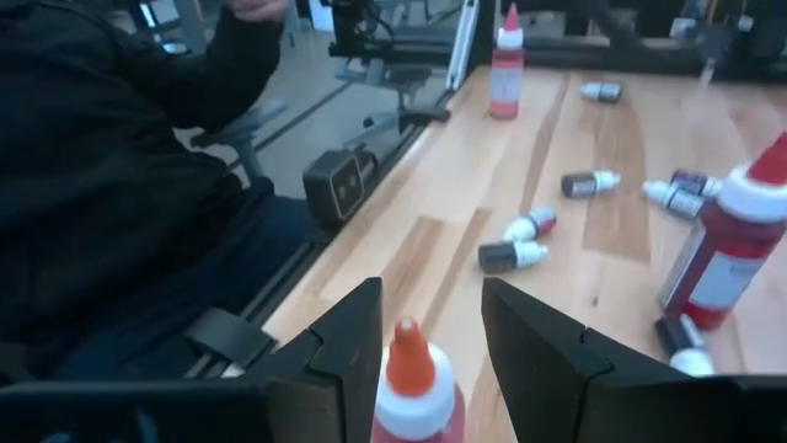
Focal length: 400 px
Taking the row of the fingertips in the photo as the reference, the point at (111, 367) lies below it.
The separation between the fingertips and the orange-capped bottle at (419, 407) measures 3.7 centimetres.
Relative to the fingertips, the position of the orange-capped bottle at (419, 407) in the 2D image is lower.
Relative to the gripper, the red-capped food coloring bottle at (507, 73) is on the right.
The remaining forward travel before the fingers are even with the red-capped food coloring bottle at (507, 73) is 38.4 centimetres.
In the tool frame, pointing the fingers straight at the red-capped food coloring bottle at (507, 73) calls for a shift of 11.6 centimetres right and 5.6 centimetres up.
